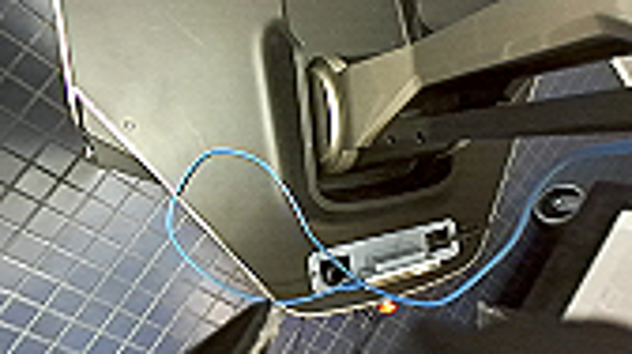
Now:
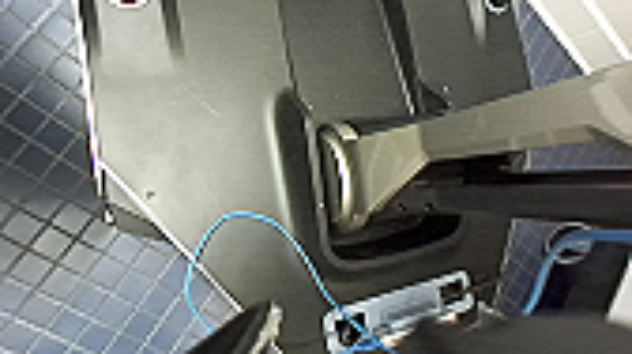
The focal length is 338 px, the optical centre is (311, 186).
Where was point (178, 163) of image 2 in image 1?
[159, 94]
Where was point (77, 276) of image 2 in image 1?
[62, 216]
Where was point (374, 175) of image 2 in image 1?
[363, 107]
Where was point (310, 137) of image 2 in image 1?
[298, 69]
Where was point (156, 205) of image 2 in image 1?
[135, 137]
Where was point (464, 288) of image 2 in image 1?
[450, 236]
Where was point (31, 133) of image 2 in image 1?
[8, 67]
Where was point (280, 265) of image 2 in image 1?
[265, 205]
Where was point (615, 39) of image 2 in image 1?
out of view
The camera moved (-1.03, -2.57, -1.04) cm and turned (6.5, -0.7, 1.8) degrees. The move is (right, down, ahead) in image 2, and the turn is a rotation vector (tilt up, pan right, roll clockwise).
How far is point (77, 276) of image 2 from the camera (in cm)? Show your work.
Same point in image 1: (62, 216)
Lens distortion: small
Corrected for the turn = (62, 216) rotated by (-6.5, 0.7, -1.8) degrees = (66, 263)
Disparity in y = 263 - 276 = -13 px
Pixels from centre = 263 - 186 = 77 px
Depth = (focal length * move down - pixels from centre * move ahead) / disparity = (338 * (-2.57) - 77 * (-1.04)) / (-13) = (-868.66 - (-80.08)) / (-13) = -788.58 / (-13) = 60.7 cm
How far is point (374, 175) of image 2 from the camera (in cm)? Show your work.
Same point in image 1: (363, 107)
Lens distortion: small
Corrected for the turn = (363, 107) rotated by (-6.5, 0.7, -1.8) degrees = (364, 145)
Disparity in y = 145 - 175 = -30 px
Pixels from centre = 145 - 186 = -41 px
Depth = (focal length * move down - pixels from centre * move ahead) / disparity = (338 * (-2.57) - (-41) * (-1.04)) / (-30) = (-868.66 - 42.64) / (-30) = -911.3 / (-30) = 30.4 cm
